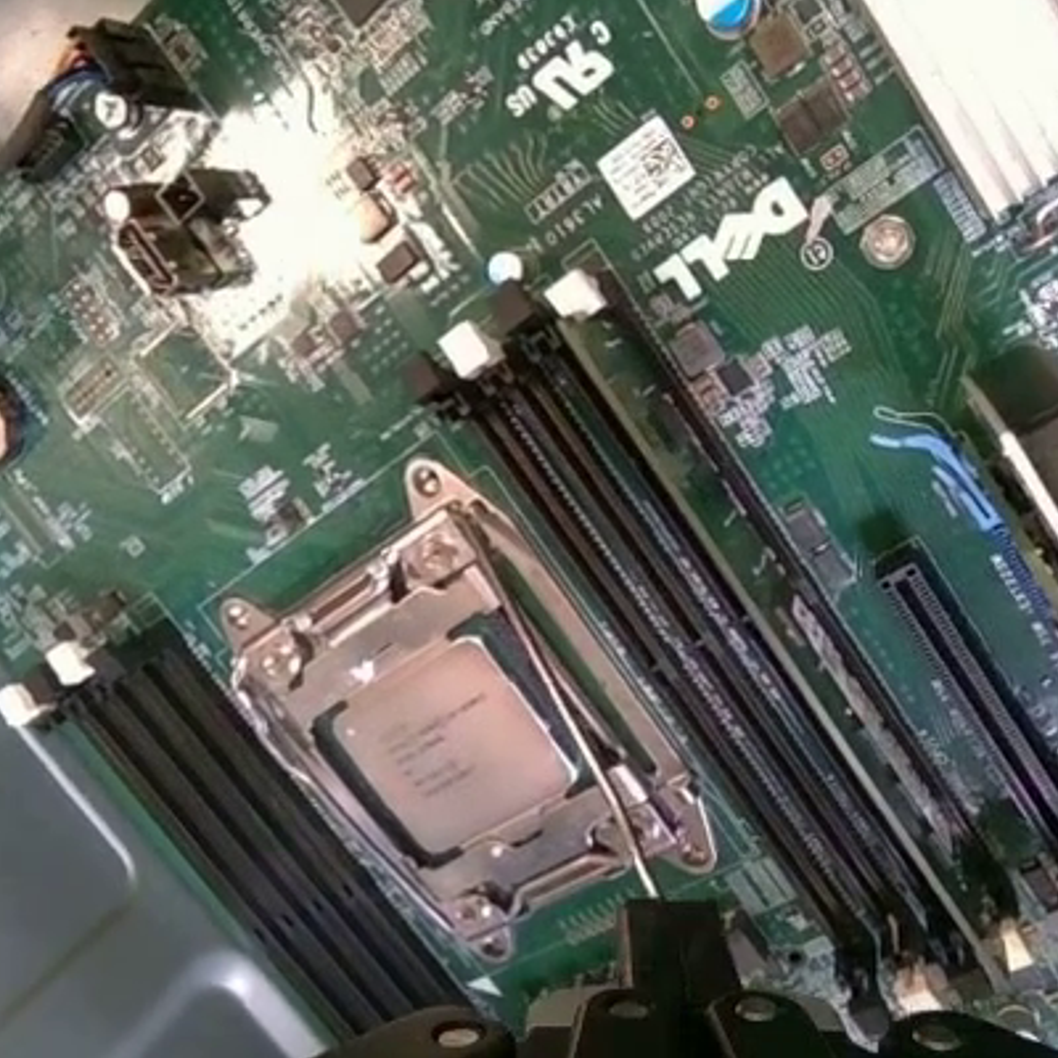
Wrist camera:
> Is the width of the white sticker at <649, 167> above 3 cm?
no
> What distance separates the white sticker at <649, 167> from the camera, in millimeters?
I'd say 173 mm.
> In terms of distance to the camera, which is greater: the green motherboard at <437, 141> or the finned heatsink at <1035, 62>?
I think the green motherboard.
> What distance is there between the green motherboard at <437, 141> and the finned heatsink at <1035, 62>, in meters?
Roughly 0.096 m in a straight line.
